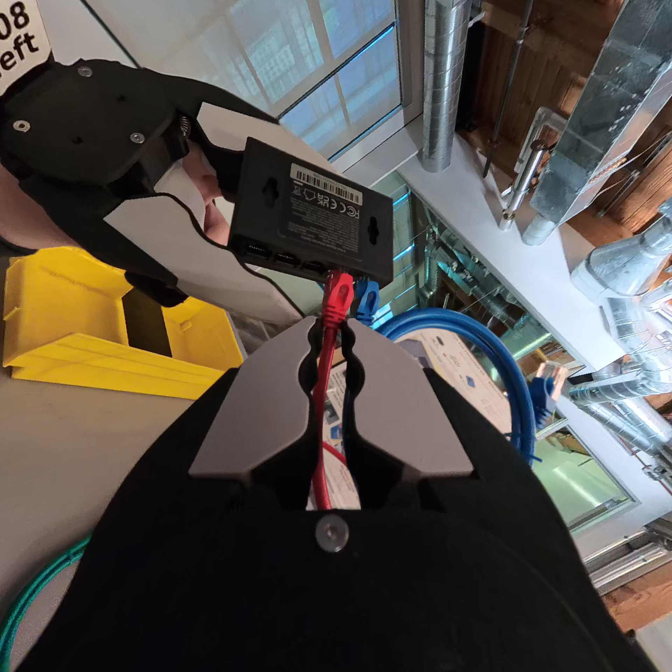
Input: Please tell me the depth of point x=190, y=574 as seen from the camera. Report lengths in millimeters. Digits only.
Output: 45
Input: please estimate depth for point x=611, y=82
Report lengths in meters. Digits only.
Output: 1.42
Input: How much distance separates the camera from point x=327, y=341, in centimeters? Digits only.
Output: 13
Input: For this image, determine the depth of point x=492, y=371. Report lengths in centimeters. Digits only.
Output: 434
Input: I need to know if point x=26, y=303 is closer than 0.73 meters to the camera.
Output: yes
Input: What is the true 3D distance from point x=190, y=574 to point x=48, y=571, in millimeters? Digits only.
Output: 324
